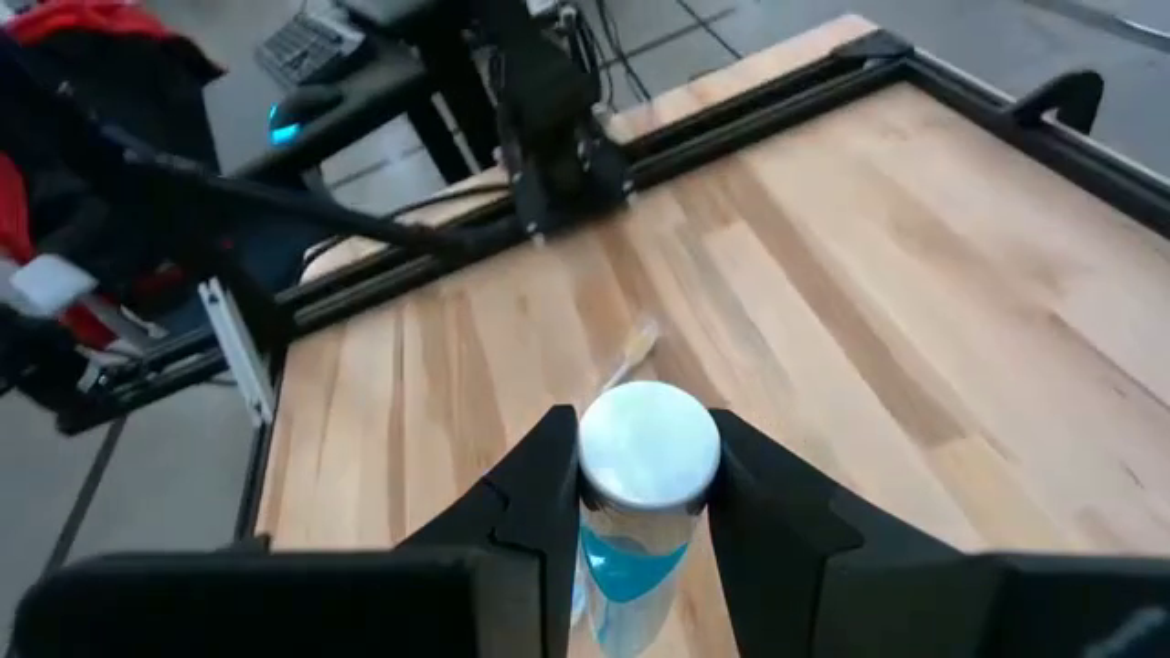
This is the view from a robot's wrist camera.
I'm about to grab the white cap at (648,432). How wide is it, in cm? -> roughly 2.1 centimeters
